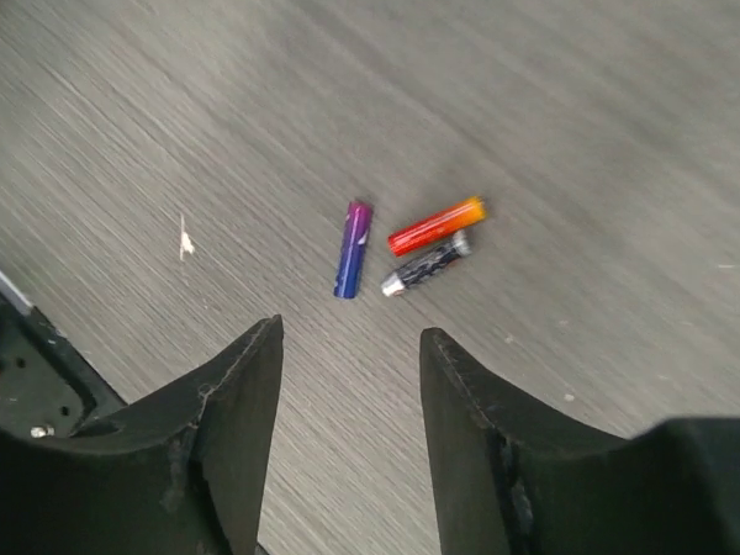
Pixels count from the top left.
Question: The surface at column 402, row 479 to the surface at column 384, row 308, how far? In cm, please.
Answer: 8.3 centimeters

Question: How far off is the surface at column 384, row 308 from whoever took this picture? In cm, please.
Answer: 24.7 centimeters

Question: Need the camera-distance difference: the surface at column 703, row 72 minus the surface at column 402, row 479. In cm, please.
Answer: -5.6 centimeters

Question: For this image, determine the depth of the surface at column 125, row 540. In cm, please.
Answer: 5.6 centimeters

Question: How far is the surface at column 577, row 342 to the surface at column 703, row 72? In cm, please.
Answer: 11.3 centimeters

